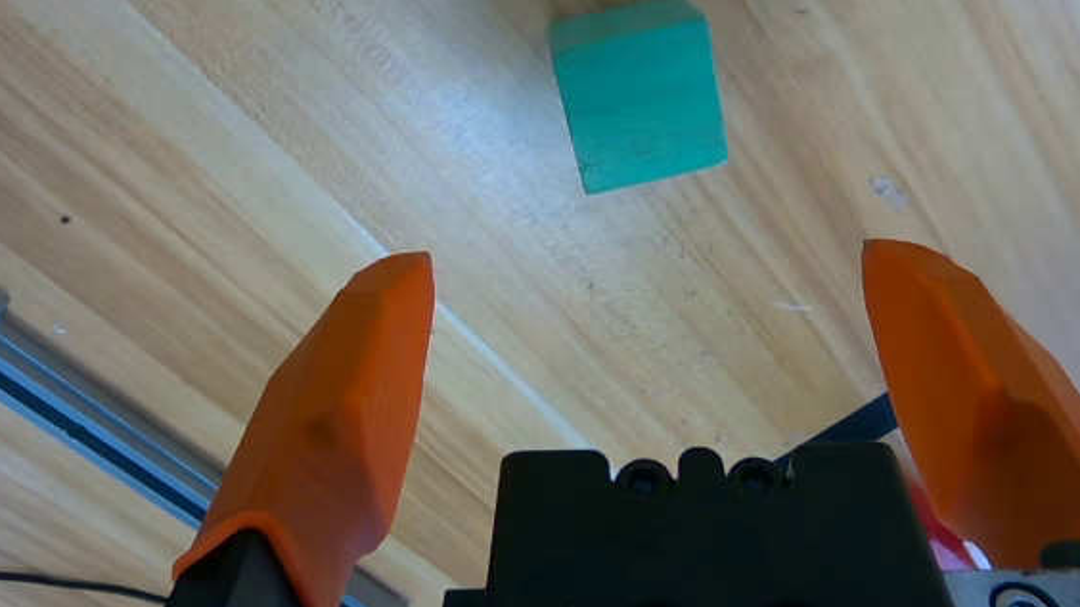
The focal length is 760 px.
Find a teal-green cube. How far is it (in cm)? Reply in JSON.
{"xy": [638, 94], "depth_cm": 19.3}
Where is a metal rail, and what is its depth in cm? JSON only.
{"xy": [108, 422], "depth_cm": 26.0}
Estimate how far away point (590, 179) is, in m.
0.203
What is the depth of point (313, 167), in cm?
23.7
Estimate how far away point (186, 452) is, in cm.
27.9
